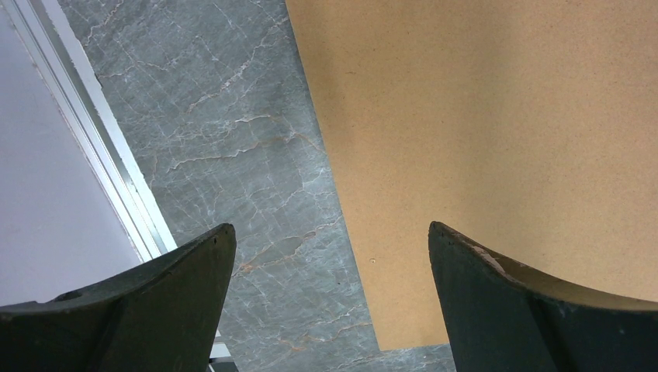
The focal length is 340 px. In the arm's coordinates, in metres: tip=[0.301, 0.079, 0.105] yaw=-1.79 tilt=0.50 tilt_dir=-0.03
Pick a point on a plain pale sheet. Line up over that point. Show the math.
Plain pale sheet: pixel (485, 98)
Spot straight below the gripper: (345, 162)
Error right in the picture: about 0.088 m
Error up in the picture: about 0.045 m
Picture right, in the arm's axes = (cos(yaw), sin(yaw)) = (cos(-1.79), sin(-1.79)) = (-0.217, -0.976)
Picture up, in the arm's axes = (-sin(yaw), cos(yaw)) = (0.976, -0.217)
Move = error right * picture right + error up * picture up = 0.088 * (-0.217, -0.976) + 0.045 * (0.976, -0.217) = (0.025, -0.096) m
New position = tip + move = (0.301, 0.079) + (0.025, -0.096) = (0.326, -0.017) m
Length of the move = sqrt(0.025^2 + (-0.096)^2) = 0.099 m
Lined up before the move (within 0.02 m)? 0.099 >= 0.02, so no
